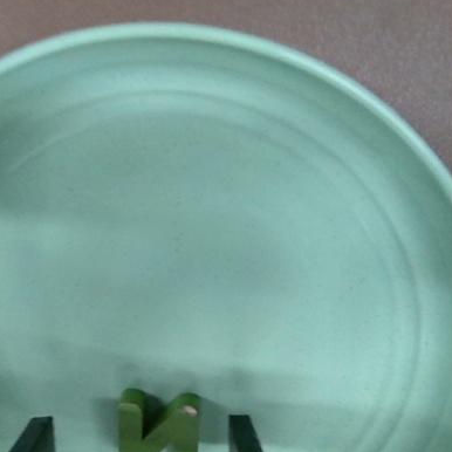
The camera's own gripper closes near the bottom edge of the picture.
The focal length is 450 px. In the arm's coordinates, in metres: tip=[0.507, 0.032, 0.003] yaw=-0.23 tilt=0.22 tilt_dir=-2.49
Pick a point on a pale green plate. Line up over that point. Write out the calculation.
Pale green plate: pixel (165, 210)
Spot straight below the gripper: (140, 434)
Error right in the picture: about 0.010 m
Error up in the picture: about 0.080 m
Picture right, in the arm's axes = (cos(yaw), sin(yaw)) = (cos(-0.23), sin(-0.23)) = (0.974, -0.228)
Picture up, in the arm's axes = (-sin(yaw), cos(yaw)) = (0.228, 0.974)
Move = error right * picture right + error up * picture up = 0.010 * (0.974, -0.228) + 0.080 * (0.228, 0.974) = (0.028, 0.076) m
Goal = tip + move = (0.507, 0.032) + (0.028, 0.076) = (0.535, 0.108) m
Distance to move = sqrt(0.028^2 + 0.076^2) = 0.081 m
Lined up before moving (within 0.02 m)? 0.081 >= 0.02, so no
